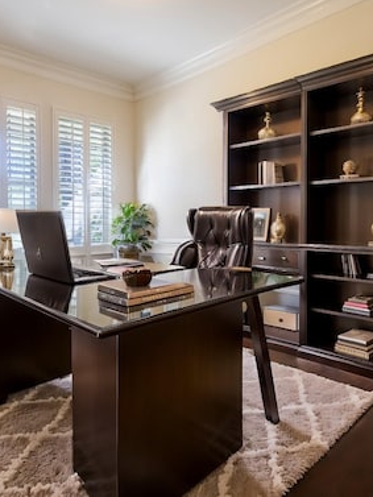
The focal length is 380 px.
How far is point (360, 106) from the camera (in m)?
2.816
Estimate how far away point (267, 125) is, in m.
3.472
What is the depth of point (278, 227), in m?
3.338
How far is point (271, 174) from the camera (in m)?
3.412
